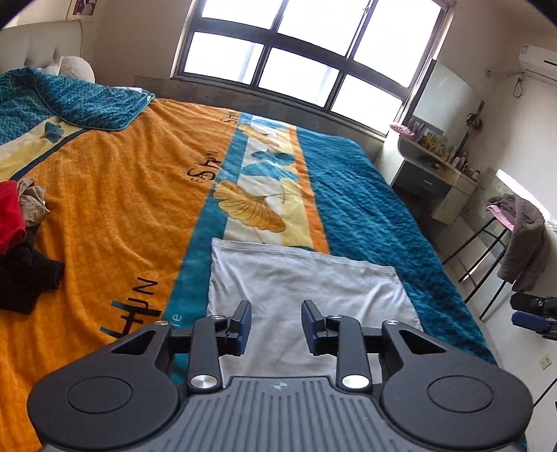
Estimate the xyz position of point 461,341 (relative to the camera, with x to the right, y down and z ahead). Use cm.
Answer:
(42.9, 23.1, 47.8)

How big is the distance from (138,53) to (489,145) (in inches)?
128.68

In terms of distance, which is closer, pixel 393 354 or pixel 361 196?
pixel 393 354

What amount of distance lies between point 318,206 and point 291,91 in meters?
1.658

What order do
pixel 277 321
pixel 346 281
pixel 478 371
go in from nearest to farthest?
1. pixel 478 371
2. pixel 277 321
3. pixel 346 281

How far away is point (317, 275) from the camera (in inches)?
21.02

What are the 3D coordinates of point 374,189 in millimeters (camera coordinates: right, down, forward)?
(405, -243, 1065)

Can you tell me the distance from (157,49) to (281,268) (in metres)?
2.127

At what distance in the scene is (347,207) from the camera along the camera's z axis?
0.855m

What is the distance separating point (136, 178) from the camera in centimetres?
63.2

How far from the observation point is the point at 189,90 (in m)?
1.731

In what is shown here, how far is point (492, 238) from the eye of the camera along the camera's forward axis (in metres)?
1.629

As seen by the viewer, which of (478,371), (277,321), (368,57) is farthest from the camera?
(368,57)

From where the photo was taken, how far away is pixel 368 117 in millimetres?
2082

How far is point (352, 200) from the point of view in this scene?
0.914 m

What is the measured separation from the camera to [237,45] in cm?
164.7

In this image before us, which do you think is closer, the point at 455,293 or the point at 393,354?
the point at 393,354

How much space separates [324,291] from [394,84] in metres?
2.217

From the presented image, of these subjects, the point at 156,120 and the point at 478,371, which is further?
the point at 156,120

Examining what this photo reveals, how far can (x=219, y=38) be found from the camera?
5.194 feet

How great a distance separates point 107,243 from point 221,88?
71.97 inches

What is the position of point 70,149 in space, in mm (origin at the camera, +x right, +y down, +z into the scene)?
(-734, -331, 629)

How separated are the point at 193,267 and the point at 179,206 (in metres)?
0.194
